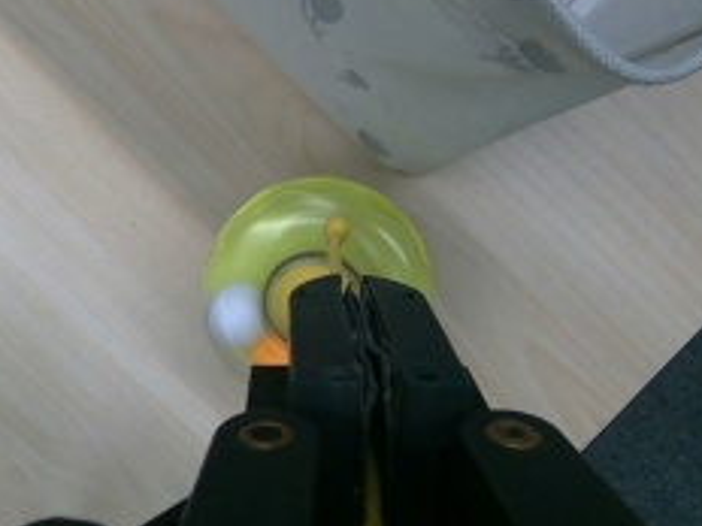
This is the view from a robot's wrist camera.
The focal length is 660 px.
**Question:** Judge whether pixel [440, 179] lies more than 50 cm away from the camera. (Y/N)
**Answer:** N

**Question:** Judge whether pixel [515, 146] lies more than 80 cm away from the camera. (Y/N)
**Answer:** N

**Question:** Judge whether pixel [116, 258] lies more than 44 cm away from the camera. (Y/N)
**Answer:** N

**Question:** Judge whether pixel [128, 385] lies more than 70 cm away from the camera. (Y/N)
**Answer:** N

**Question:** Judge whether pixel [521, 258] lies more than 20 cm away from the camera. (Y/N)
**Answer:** Y

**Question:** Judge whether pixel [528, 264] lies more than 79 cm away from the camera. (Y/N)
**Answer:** N

